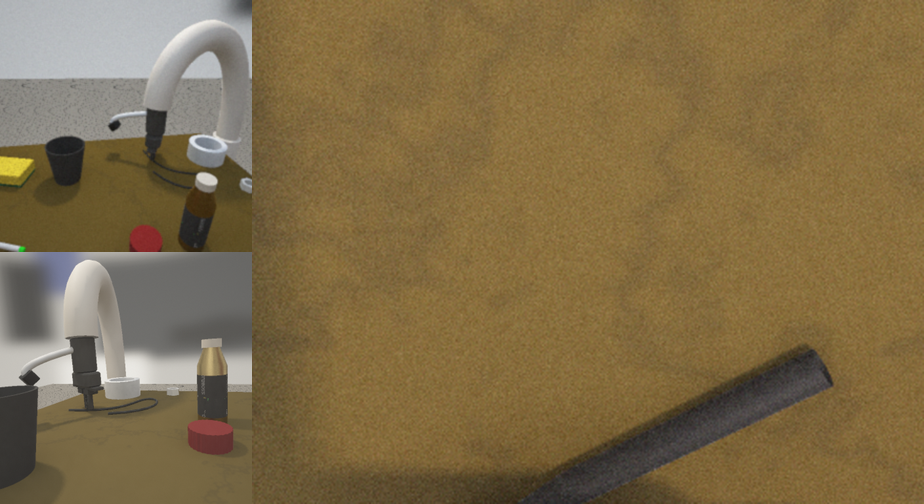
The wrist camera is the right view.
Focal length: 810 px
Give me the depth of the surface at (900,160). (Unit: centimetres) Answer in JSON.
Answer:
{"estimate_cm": 9.3}
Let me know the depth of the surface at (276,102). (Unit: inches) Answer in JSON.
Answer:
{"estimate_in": 3.3}
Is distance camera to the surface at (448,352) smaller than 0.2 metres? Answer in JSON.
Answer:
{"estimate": true}
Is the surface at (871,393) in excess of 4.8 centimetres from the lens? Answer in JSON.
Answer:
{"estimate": true}
